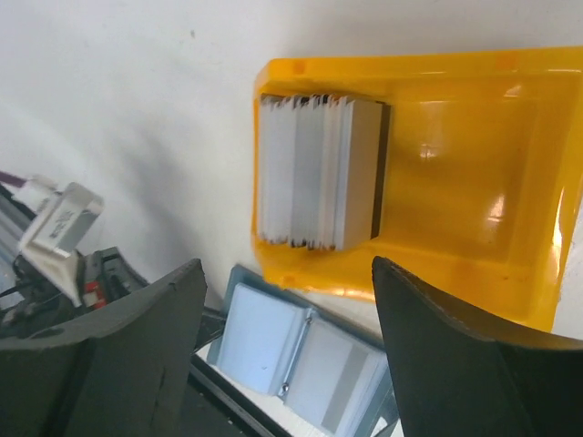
Question: What depth does the camera see the yellow plastic bin at (474,181) at in inches? Number only.
Answer: 8.6

Question: how far away is the yellow plastic bin at (474,181) from the spot at (123,108)
Measure in inches. Number only.
Answer: 12.1

Question: Kindly provide the distance between the spot at (77,137) and the spot at (279,118). Measure in inches. Number only.
Answer: 10.8

Question: Give an estimate of the distance between the spot at (80,220) and the spot at (438,208). Measure in inches. Number only.
Answer: 9.1

